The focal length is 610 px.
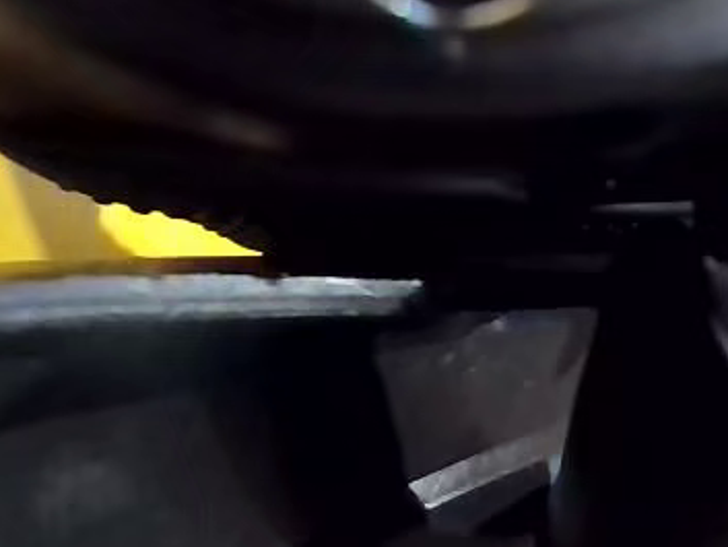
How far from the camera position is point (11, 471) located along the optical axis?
0.069m

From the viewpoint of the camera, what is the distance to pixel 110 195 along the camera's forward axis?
0.235 feet

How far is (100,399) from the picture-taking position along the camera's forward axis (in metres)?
0.069

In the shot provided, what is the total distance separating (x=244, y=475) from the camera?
0.080 m

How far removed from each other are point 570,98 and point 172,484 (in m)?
0.063

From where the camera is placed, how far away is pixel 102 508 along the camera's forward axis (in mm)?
74

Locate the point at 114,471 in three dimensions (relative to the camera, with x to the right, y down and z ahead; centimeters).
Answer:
(-2.9, 2.3, 7.3)

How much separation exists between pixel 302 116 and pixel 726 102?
33mm

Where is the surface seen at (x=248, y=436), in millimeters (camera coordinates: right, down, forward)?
(-14, 21, 78)

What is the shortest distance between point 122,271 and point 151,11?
0.083 feet

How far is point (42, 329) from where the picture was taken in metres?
0.061

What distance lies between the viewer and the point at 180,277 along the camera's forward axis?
0.066m

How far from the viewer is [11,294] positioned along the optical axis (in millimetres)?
59

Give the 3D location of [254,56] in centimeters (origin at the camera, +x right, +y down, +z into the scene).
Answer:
(-0.8, -1.6, 5.1)

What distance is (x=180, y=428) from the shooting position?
0.246 ft

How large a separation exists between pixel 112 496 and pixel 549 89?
6.5 cm
